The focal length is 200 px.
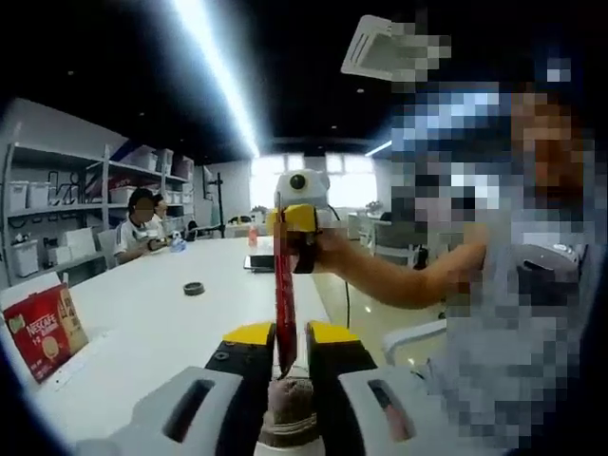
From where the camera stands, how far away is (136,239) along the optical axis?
1.260 m

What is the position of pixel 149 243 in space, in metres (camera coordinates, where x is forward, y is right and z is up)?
(1.240, -1.133, -0.102)

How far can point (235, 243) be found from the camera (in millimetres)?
1586

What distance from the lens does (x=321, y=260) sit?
0.308m

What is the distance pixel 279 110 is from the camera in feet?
9.251

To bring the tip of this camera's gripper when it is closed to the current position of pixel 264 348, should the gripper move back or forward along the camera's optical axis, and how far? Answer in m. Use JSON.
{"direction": "back", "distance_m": 0.046}

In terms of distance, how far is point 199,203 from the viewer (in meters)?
4.568

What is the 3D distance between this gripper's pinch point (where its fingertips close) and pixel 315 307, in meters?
0.449

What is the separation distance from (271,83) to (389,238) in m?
2.316

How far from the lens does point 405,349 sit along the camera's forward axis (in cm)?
42.3

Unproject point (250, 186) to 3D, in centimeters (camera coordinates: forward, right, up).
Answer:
(483.7, -116.5, 108.7)

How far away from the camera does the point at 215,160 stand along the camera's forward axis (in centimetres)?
478.4

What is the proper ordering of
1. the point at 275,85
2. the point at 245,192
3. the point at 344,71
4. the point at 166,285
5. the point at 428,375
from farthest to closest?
the point at 245,192 → the point at 275,85 → the point at 344,71 → the point at 166,285 → the point at 428,375

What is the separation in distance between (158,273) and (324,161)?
15.385ft

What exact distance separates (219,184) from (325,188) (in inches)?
83.18

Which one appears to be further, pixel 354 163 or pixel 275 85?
pixel 354 163

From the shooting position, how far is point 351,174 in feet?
15.890

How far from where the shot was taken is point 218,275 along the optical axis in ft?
2.756

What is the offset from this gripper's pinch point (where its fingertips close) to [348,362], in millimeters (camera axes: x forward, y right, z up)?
(-59, 23, -2)

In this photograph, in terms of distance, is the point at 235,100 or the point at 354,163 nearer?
the point at 235,100

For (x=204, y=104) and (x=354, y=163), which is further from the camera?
(x=354, y=163)

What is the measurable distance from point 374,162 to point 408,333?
512.9cm

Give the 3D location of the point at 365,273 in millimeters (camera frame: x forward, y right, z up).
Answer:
(318, 114, -72)

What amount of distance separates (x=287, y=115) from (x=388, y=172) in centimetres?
314.7

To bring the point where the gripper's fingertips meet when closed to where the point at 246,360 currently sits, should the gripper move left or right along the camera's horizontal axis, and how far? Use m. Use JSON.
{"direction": "left", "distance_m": 0.018}

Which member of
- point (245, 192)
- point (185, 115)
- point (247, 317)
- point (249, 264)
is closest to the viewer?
point (247, 317)

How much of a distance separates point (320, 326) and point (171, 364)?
0.380 m
